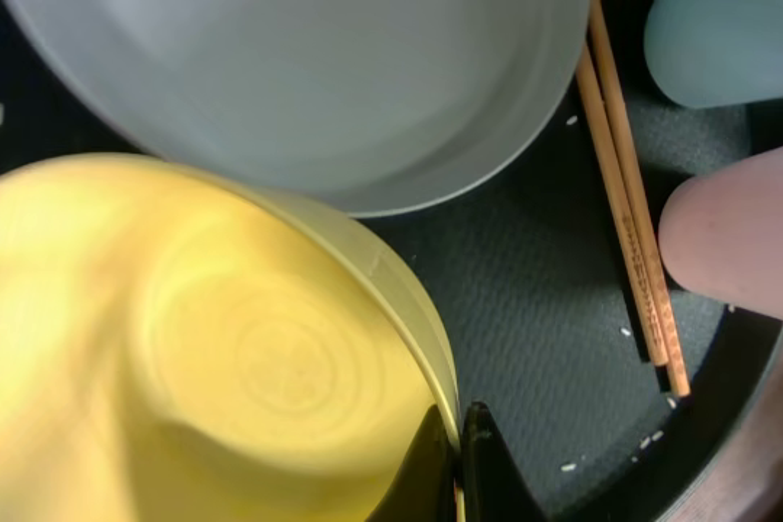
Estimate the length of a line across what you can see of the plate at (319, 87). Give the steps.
Physical size ≈ 14.9 cm
Edge pixels: (90, 108), (556, 108)
Size in pixels = 556 − 90 = 466 px
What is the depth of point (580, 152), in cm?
20.7
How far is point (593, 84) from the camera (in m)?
0.202
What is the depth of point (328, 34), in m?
0.168
